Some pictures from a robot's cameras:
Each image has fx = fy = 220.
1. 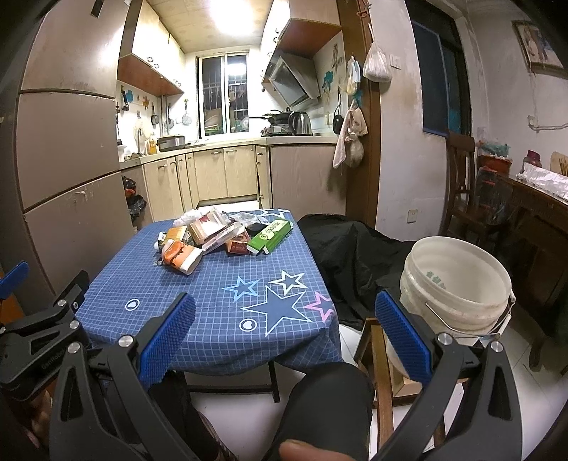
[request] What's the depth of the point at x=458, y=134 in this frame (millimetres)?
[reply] 1067 mm.
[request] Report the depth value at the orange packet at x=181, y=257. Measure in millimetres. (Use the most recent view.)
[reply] 437 mm.
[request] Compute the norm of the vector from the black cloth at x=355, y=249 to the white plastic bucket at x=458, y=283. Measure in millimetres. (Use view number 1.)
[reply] 613 mm.
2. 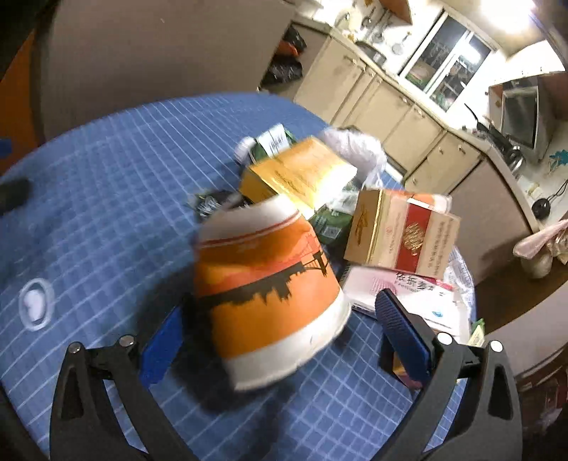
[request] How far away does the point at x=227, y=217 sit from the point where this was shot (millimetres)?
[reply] 89 mm.
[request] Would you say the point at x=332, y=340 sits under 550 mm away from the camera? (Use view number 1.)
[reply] Yes.
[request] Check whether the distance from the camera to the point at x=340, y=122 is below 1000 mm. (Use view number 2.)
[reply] No.
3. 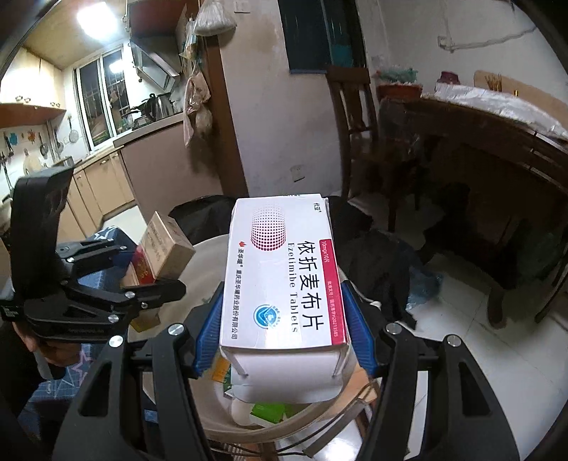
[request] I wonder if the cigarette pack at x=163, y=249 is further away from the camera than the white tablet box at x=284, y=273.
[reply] Yes.
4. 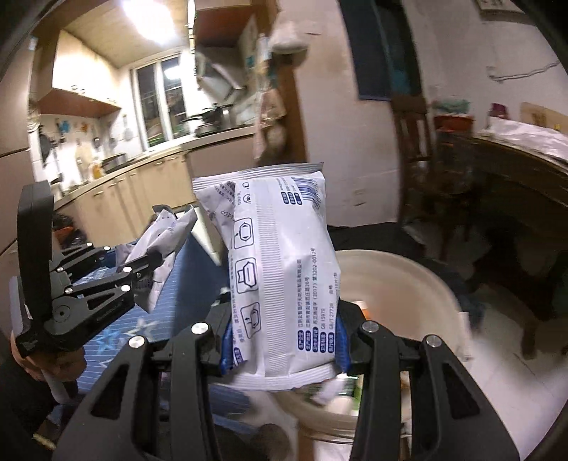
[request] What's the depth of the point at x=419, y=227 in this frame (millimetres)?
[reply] 1389 mm.
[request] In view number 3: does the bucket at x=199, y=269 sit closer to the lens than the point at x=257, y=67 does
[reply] Yes.
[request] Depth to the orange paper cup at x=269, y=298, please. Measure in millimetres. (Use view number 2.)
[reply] 84 mm.
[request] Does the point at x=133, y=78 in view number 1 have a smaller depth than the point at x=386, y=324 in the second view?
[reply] No.
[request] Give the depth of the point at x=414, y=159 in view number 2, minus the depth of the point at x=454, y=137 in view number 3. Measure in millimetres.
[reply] 1623 mm.
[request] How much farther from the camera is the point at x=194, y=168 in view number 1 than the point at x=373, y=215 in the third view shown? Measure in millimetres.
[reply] 1184 mm.
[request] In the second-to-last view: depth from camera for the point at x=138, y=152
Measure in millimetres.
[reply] 898 mm.
